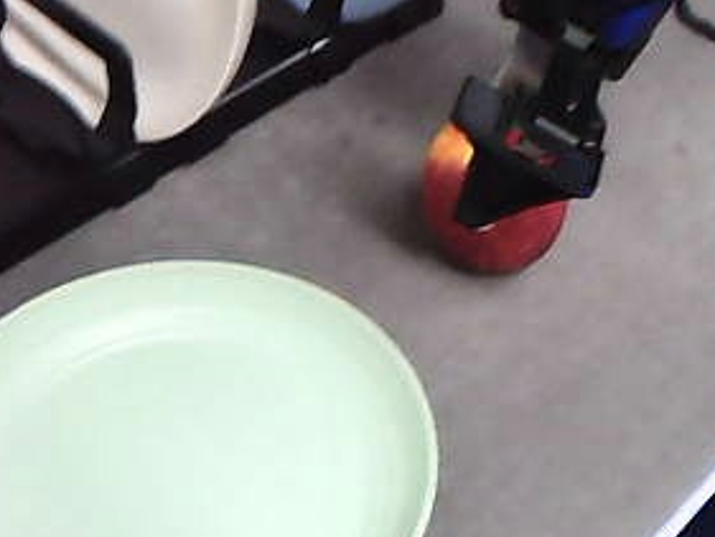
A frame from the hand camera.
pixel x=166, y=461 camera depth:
0.49 meters.
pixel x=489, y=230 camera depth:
0.53 meters.
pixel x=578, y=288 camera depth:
0.56 meters.
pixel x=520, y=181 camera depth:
0.49 meters.
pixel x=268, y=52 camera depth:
0.63 meters.
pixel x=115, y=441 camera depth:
0.50 meters.
